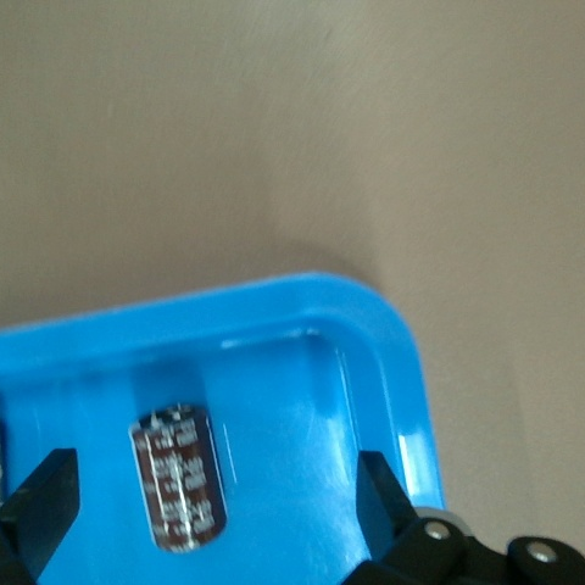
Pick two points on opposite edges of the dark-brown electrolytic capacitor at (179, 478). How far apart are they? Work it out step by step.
Actual size ≈ 2.7 cm
Endpoints: (142, 487), (218, 470)
Apparent size = sqrt((218 - 142)^2 + (487 - 470)^2) = 78 px
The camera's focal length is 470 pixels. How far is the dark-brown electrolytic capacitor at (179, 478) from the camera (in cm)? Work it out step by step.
Distance from the camera = focal length * actual size / apparent size = 470 * 2.7 / 78 = 16.3 cm
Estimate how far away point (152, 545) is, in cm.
19.9
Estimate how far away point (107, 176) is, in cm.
19.1
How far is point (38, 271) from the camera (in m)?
0.197
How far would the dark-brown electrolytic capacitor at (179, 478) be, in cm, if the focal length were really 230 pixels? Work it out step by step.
Distance from the camera = focal length * actual size / apparent size = 230 * 2.7 / 78 = 8.0 cm
